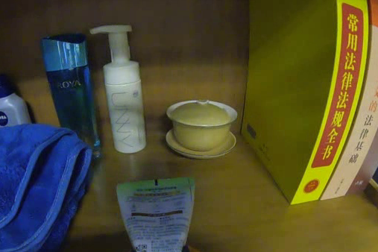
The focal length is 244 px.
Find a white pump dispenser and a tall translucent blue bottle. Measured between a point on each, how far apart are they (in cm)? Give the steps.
White pump dispenser: pixel (124, 96), depth ≈ 28.3 cm
Tall translucent blue bottle: pixel (70, 89), depth ≈ 26.0 cm
Offset across the image ≈ 6.1 cm
Depth offset = 28.3 - 26.0 = 2.3 cm
Total distance = sqrt(offset across the image^2 + depth offset^2) = sqrt(6.1^2 + 2.3^2) = 6.5 cm
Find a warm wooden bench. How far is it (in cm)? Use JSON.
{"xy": [311, 244], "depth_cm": 18.2}
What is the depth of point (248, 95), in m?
0.31
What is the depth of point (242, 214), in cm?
22.4
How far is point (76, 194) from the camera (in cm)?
22.6
